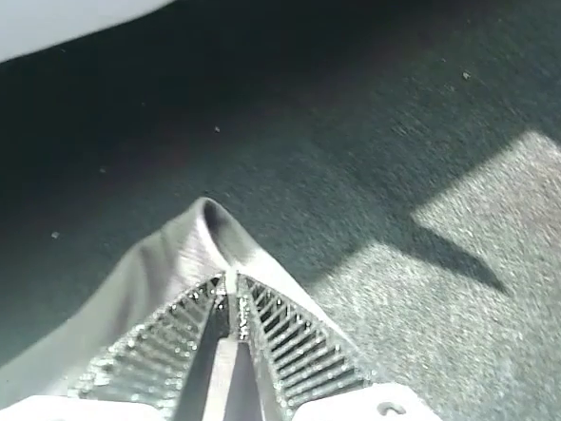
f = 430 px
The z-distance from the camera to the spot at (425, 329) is 18 centimetres.
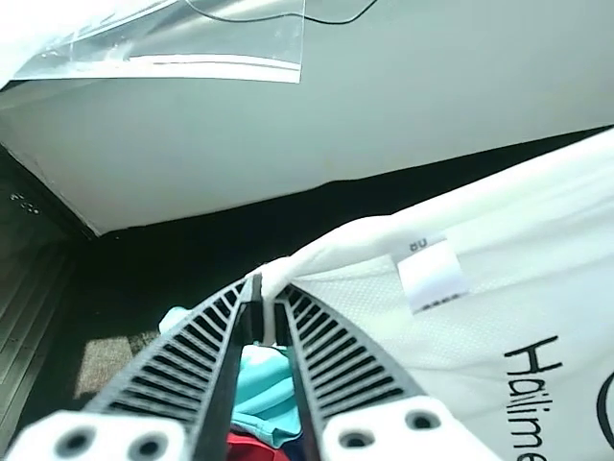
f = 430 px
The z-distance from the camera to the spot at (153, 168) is 61 centimetres.
